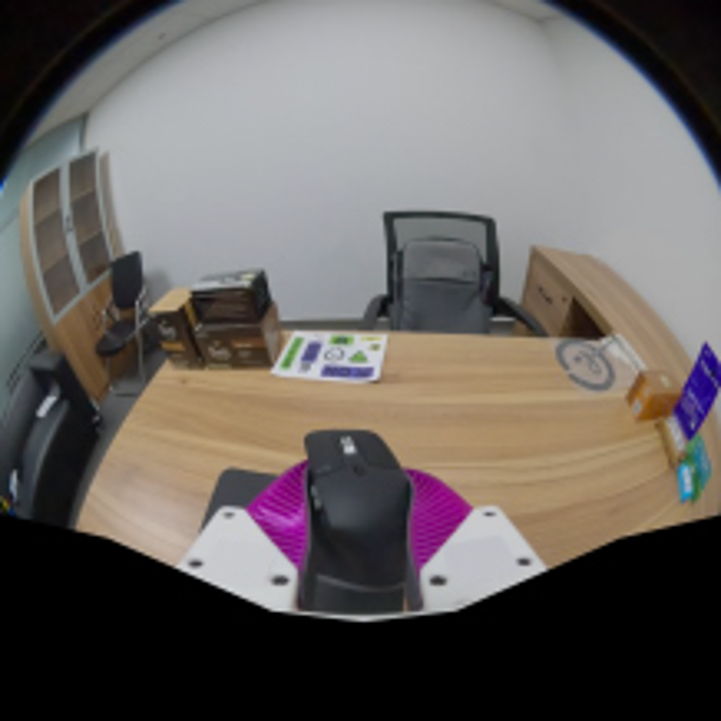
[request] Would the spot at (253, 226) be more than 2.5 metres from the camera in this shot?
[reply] no
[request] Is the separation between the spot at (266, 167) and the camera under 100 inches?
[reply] yes
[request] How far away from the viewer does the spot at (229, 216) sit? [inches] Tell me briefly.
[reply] The spot at (229, 216) has a depth from the camera of 59.4 inches.
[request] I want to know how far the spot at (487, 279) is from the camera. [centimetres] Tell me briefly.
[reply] Looking through the camera, the spot at (487, 279) is about 90.3 centimetres away.
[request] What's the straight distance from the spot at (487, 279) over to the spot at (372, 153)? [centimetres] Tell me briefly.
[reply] The spot at (372, 153) lies at a distance from the spot at (487, 279) of about 96.3 centimetres.
